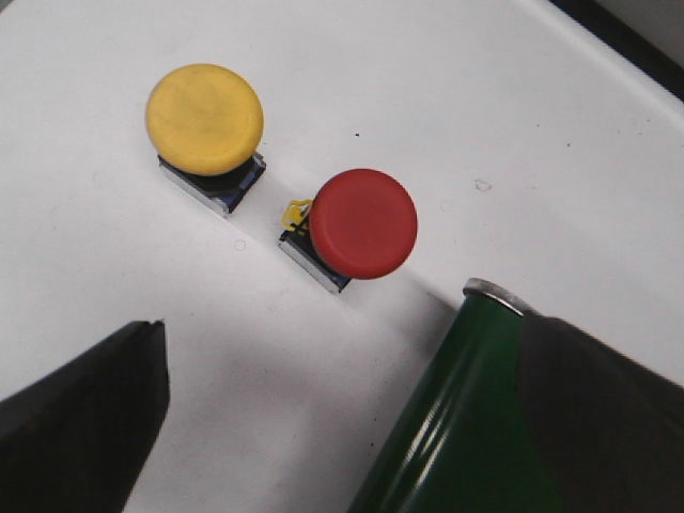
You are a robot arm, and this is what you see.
Which direction, right or left, should a viewer glance to move from the yellow button at (205, 117) over to the red button at (361, 218) in this picture?
right
If the red button at (361, 218) drifted to the right in the image, would it gain clearance from the yellow button at (205, 117)?
yes
